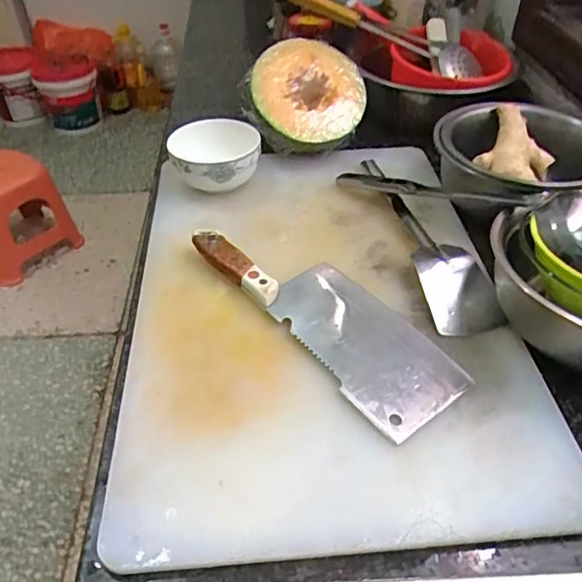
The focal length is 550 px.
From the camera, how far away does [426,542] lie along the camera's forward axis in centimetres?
37.7

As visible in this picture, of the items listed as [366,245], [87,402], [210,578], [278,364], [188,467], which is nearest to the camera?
[210,578]

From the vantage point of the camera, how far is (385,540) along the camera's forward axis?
0.376 metres

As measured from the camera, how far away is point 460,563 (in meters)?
0.374

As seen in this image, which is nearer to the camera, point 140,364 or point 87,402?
point 140,364

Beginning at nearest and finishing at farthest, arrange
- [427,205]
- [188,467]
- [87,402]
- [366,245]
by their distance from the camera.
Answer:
[188,467], [366,245], [427,205], [87,402]

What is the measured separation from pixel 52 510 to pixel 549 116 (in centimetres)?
121.1

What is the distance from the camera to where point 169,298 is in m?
0.547

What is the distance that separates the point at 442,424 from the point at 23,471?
1147mm

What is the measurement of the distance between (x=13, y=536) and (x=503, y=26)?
143.4 centimetres

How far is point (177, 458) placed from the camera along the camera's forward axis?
42.4 centimetres

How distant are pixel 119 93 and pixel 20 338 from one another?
4.465 feet

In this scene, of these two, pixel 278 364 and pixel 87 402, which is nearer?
pixel 278 364

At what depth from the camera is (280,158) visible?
0.744 m

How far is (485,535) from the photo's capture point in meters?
0.383

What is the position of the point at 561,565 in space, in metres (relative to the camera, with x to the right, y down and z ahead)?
(0.184, 0.187, 0.371)

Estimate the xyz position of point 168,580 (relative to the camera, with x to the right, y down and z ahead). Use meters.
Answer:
(-0.082, 0.194, 0.365)

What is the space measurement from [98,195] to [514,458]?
1.817 meters

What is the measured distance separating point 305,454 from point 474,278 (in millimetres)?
264

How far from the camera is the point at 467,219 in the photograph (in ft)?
2.077

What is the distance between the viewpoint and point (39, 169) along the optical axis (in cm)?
169.6

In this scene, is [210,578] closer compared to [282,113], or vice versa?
[210,578]

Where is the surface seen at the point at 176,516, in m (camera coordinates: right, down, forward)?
(-0.082, 0.160, 0.389)
